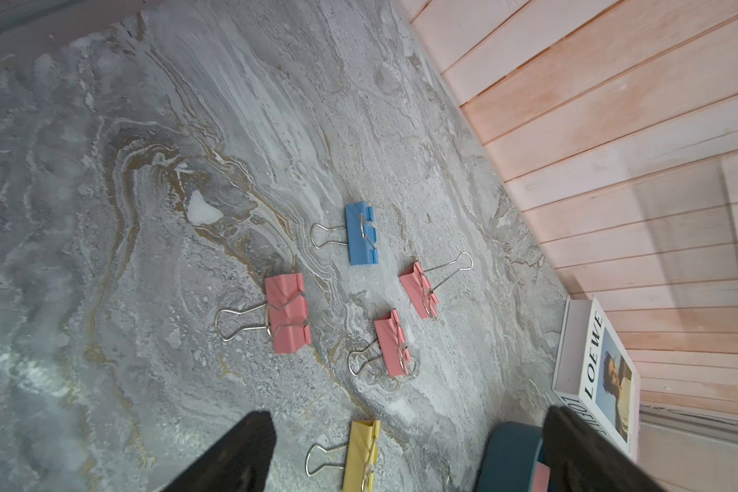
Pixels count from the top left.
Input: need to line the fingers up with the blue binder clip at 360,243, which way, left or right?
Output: left
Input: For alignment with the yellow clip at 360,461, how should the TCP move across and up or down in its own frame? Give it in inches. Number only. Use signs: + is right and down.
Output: -1.4, 6.0
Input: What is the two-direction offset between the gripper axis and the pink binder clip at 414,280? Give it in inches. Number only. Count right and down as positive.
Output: 0.2, 2.7
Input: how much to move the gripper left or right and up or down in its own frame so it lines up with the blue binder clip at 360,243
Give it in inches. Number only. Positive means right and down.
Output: -1.6, 1.0
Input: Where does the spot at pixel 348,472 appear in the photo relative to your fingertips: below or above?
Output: below
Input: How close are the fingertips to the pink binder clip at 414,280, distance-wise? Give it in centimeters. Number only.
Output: 19.7
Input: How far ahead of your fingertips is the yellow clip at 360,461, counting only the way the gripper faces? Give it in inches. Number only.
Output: 3.0
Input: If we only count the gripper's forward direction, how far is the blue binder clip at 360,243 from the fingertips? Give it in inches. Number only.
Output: 6.7
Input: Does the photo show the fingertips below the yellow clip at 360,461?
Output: no
